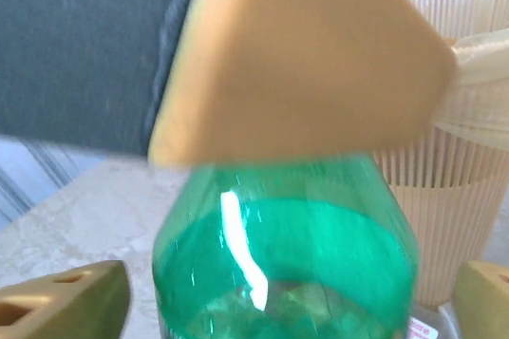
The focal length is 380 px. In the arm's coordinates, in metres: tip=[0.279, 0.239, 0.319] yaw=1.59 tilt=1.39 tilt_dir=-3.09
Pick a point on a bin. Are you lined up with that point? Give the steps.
Bin: at (463, 194)
Where the gripper would land if lowered straight down: (291, 278)
Offset right in the image: about 0.101 m
Offset up in the image: about 0.136 m
Image right, in the arm's axes = (cos(yaw), sin(yaw)) = (cos(1.59), sin(1.59)) = (-0.019, 1.000)
Image up, in the arm's axes = (-sin(yaw), cos(yaw)) = (-1.000, -0.019)
Move = offset right * image right + offset up * image up = 0.101 * (-0.019, 1.000) + 0.136 * (-1.000, -0.019) = (-0.138, 0.098) m
Goal = tip + move = (0.279, 0.239) + (-0.138, 0.098) = (0.141, 0.337) m
Length of the move = sqrt((-0.138)^2 + 0.098^2) = 0.169 m
Lined up (within 0.02 m)? 0.169 >= 0.02, so no
